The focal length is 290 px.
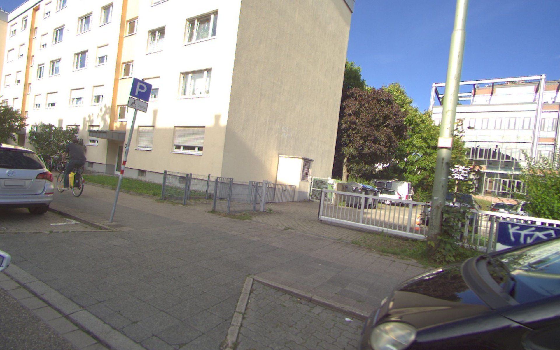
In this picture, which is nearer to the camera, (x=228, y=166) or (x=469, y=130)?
(x=469, y=130)

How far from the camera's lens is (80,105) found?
2215cm

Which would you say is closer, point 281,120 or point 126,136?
point 281,120

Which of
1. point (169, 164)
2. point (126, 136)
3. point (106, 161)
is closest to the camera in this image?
point (169, 164)

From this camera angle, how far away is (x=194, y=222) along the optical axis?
7.56 metres

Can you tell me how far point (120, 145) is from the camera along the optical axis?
64.0 ft

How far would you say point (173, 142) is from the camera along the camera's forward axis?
15.4 meters

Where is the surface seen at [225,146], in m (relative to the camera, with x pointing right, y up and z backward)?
(-2.56, 1.62, -13.26)

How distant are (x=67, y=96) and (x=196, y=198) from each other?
18.9 m

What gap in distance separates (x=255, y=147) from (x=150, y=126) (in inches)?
261

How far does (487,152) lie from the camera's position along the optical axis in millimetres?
37492

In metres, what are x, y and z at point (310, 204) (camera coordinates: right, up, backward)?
(1.52, -1.08, -14.98)

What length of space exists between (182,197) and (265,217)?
318 cm

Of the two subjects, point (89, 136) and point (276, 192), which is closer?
point (276, 192)

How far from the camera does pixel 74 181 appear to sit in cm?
899

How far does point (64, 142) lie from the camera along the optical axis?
814 inches

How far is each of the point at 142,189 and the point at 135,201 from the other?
9.01 ft

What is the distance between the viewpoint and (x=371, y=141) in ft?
86.1

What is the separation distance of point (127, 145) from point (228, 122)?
8481 mm

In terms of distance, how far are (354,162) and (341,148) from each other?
440 cm

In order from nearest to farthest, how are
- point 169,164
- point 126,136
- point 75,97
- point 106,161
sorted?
point 169,164 → point 126,136 → point 106,161 → point 75,97

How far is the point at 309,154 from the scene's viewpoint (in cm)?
1996

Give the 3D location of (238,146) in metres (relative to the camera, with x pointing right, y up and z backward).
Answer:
(-2.07, 1.69, -13.95)
